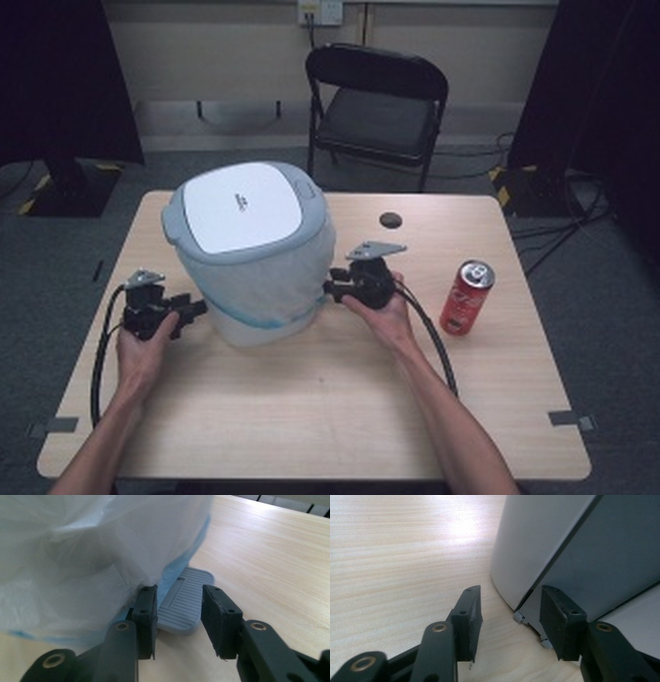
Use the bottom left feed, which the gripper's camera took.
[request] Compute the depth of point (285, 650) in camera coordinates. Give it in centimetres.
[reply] 5.6 centimetres.
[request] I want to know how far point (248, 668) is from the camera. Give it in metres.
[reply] 0.066 metres.
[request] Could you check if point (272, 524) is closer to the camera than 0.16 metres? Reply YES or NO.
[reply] NO.
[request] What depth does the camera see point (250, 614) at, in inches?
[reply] 6.4 inches.
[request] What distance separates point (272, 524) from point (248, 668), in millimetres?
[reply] 272 millimetres.
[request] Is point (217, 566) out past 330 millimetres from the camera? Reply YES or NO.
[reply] NO.
